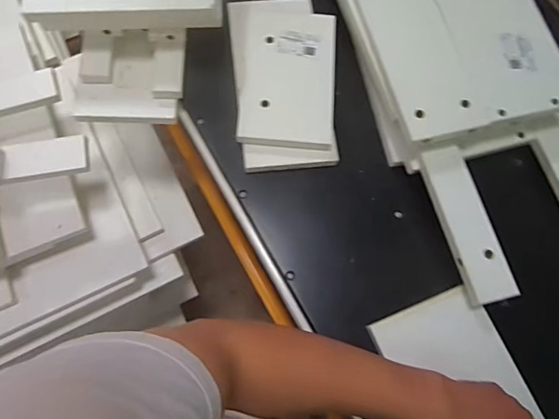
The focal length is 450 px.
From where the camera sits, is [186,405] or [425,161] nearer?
[186,405]

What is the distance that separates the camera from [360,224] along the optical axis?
614 millimetres

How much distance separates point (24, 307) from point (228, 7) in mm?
554

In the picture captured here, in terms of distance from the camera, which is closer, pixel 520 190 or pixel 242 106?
pixel 242 106

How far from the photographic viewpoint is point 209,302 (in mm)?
1425

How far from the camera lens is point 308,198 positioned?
61.8 centimetres

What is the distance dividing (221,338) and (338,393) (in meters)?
0.11

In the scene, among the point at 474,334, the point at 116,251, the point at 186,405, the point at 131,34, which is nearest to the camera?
the point at 186,405

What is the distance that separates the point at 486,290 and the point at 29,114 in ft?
2.40

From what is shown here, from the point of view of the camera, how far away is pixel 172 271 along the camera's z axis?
77.3cm

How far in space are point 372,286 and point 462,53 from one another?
1.071 ft

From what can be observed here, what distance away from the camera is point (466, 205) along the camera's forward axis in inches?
22.37

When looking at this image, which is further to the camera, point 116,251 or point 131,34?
point 116,251

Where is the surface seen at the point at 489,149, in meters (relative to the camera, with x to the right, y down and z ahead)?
(0.277, -0.080, 0.612)

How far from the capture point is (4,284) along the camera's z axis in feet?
2.20

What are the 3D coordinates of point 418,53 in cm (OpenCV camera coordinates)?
(17.6, -19.8, 58.0)

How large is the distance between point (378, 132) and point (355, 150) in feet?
0.15

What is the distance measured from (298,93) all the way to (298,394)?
38.3 cm

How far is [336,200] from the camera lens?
0.62 metres

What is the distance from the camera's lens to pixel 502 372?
547 mm

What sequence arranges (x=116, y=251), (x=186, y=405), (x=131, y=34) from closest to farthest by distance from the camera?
(x=186, y=405) → (x=131, y=34) → (x=116, y=251)

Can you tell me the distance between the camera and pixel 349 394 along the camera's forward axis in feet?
1.32

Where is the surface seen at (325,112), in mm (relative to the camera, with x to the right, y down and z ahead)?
(62, -131, 611)
